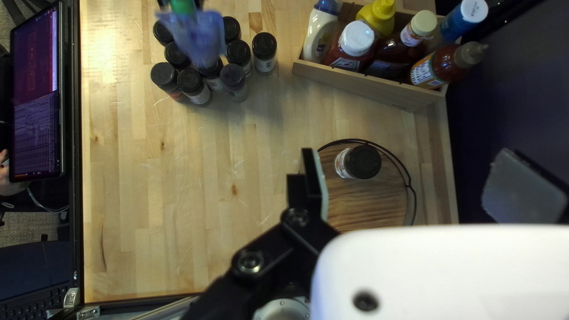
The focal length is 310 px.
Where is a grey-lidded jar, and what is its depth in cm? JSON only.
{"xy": [232, 73], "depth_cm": 54.2}
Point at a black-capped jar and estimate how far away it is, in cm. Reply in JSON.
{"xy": [238, 51], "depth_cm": 55.0}
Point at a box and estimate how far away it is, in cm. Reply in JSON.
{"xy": [410, 98], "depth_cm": 59.1}
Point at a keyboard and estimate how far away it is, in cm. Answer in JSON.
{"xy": [32, 301], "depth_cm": 77.5}
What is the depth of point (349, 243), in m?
0.077
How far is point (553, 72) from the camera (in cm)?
59.8
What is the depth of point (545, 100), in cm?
61.6
